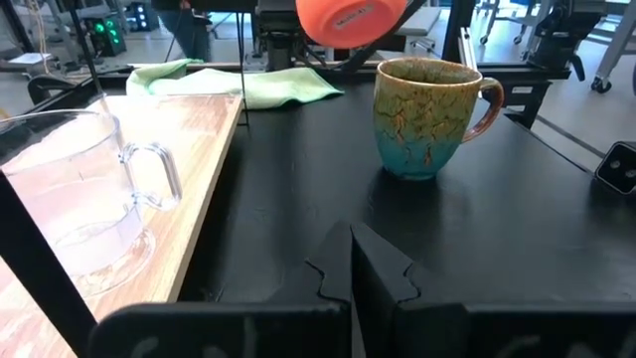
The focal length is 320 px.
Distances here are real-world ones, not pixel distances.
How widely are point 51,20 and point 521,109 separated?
14.559ft

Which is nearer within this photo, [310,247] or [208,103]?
[310,247]

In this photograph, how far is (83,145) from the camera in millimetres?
179

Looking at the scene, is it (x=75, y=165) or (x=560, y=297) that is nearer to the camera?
(x=75, y=165)

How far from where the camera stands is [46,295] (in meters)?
0.088

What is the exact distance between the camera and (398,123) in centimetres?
30.5

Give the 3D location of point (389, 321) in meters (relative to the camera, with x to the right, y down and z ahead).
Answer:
(0.014, 0.028, 0.064)

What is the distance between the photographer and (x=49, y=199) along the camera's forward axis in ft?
0.458

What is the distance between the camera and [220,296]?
8.98 inches

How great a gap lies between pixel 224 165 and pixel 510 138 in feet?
1.228

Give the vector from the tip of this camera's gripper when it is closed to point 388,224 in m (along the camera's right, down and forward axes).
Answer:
(0.051, 0.019, 0.183)

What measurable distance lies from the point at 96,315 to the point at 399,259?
17.6 cm

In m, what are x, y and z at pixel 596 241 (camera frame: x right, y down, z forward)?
(0.238, 0.051, 0.275)

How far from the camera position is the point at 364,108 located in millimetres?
513

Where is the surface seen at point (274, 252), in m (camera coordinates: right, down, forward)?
(-0.038, 0.058, 0.264)

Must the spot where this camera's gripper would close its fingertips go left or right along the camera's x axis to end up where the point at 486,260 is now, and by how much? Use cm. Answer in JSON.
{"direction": "right", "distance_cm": 12.3}

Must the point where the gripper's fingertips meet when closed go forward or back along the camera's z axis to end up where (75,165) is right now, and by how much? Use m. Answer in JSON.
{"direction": "forward", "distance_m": 0.030}

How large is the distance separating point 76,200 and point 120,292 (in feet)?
0.216

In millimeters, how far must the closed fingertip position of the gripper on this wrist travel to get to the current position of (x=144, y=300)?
138

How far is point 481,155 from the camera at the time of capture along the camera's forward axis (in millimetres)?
394

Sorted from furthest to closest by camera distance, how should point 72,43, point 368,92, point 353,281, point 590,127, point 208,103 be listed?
point 72,43 → point 590,127 → point 368,92 → point 208,103 → point 353,281

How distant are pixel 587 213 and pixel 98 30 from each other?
432.2cm

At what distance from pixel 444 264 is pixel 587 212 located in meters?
0.171

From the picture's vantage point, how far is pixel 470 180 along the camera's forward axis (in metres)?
0.352

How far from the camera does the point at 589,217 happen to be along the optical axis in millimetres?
300

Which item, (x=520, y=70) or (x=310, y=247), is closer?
(x=310, y=247)

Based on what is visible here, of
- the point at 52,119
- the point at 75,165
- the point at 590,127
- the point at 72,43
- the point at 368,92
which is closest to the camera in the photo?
the point at 75,165
